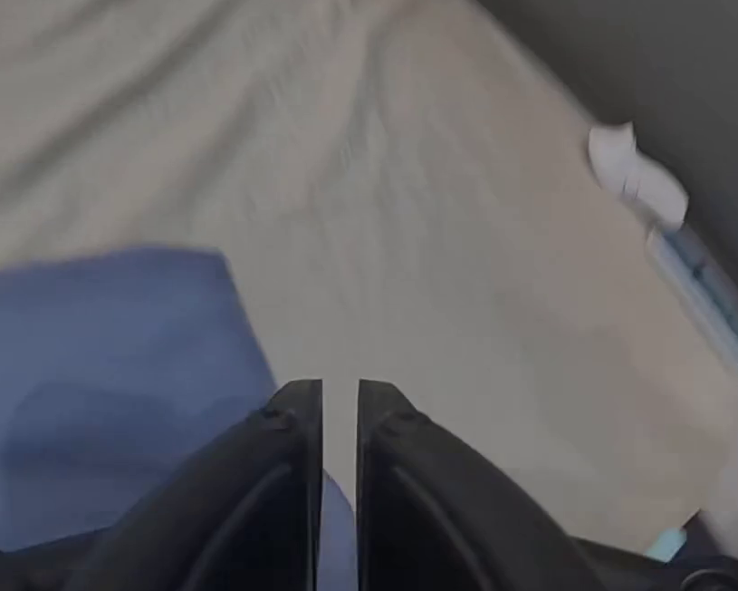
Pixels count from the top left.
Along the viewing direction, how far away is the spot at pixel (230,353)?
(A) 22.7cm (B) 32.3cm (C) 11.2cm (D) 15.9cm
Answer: A
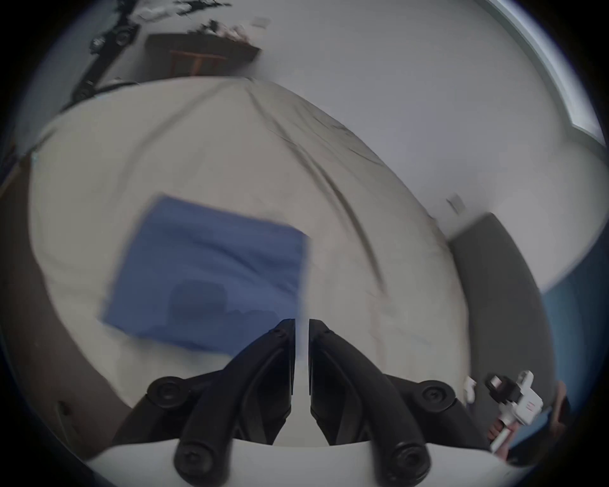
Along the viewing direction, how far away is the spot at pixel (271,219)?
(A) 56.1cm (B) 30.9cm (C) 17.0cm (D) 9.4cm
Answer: B
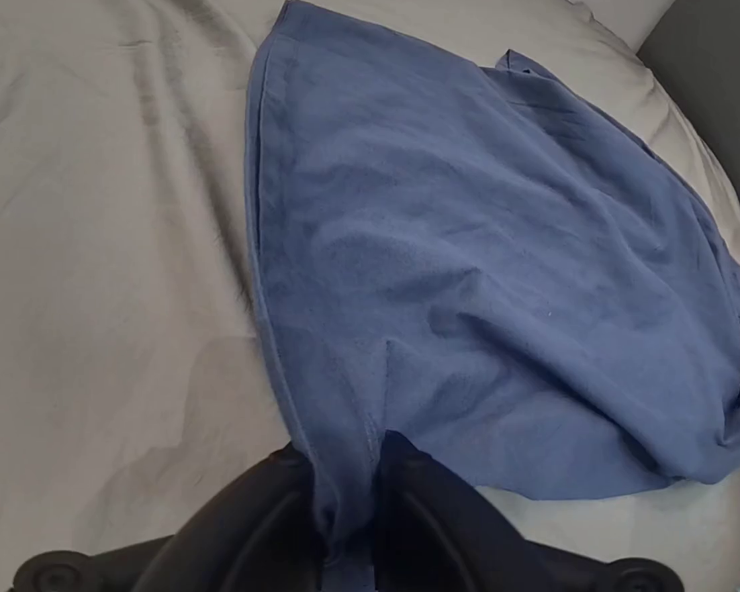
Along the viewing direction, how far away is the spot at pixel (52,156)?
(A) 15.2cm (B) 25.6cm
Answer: A
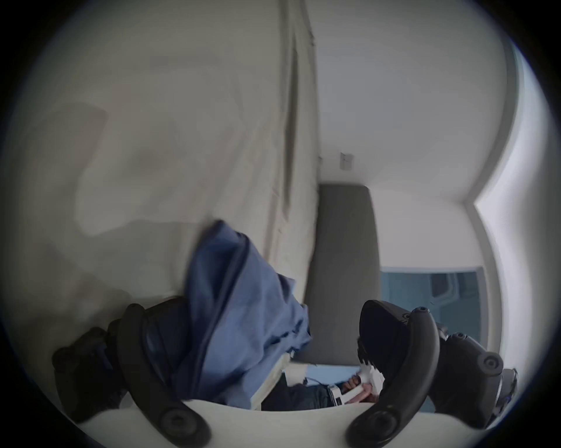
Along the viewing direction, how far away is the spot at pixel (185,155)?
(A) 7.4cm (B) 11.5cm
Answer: A
